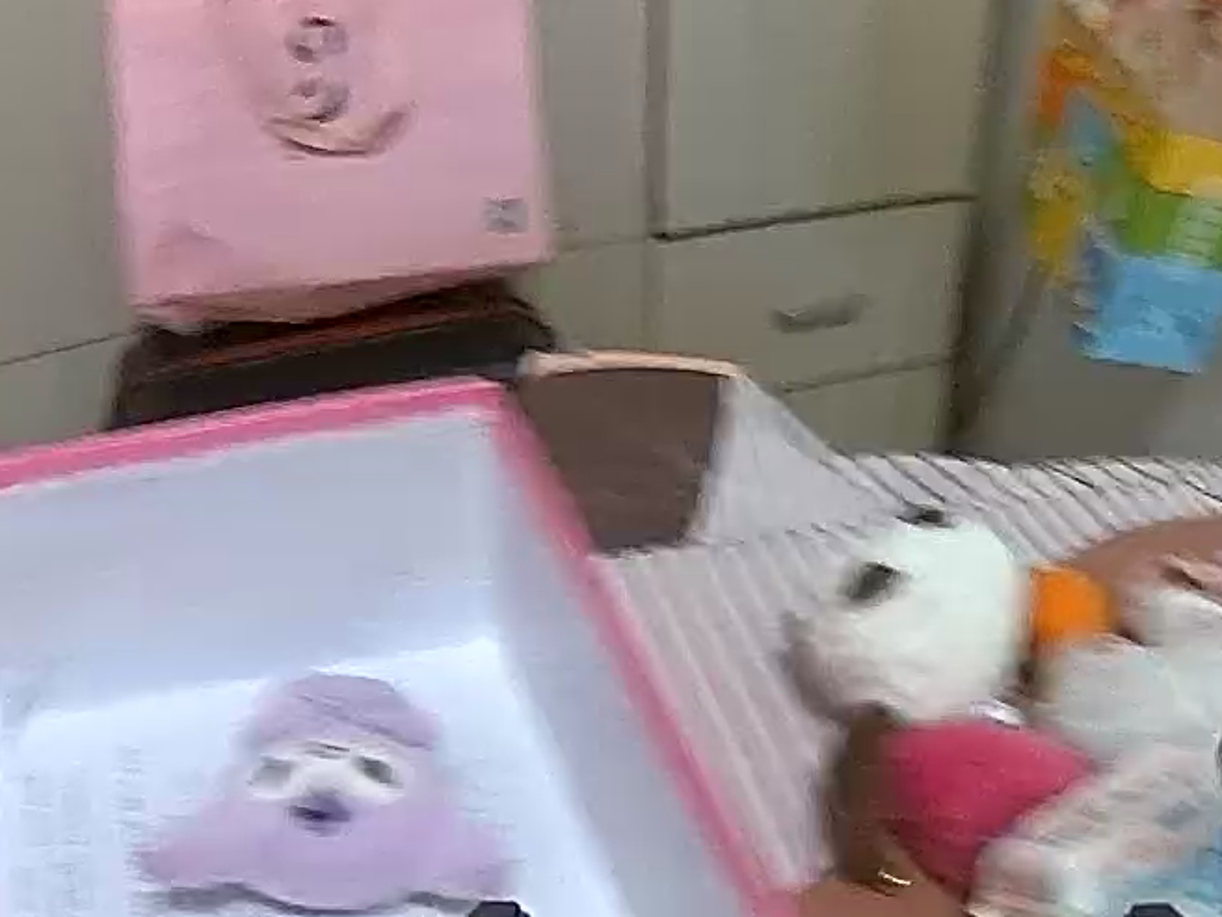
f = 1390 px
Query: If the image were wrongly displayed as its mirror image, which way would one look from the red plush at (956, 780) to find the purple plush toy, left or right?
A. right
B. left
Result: A
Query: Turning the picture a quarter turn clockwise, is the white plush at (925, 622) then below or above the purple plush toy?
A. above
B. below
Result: B
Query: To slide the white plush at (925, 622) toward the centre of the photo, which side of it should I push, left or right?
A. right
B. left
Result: A
